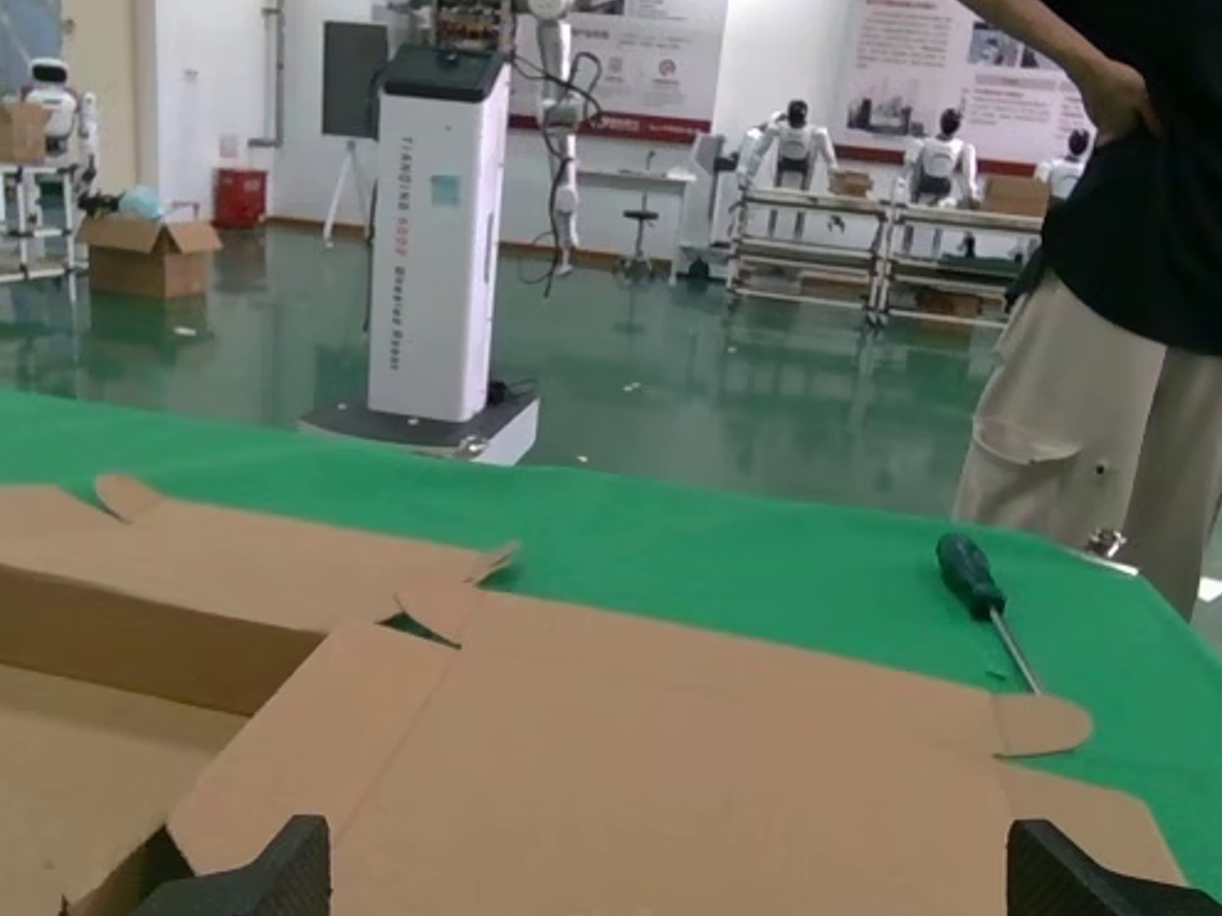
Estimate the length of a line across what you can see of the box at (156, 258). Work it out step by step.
True size ~ 62.3 cm
Endpoints: (93, 254), (211, 262)
Size in pixels = sqrt((211 - 93)**2 + (262 - 254)**2) = 118 px
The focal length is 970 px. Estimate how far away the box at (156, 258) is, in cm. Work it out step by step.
Depth = focal length * true size / size in pixels = 970 * 62.3 / 118 = 512.1 cm
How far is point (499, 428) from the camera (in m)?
2.632
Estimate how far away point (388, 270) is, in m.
2.553
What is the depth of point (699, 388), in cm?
424.1
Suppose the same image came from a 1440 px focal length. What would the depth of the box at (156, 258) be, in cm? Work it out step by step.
Depth = focal length * true size / size in pixels = 1440 * 62.3 / 118 = 760.3 cm
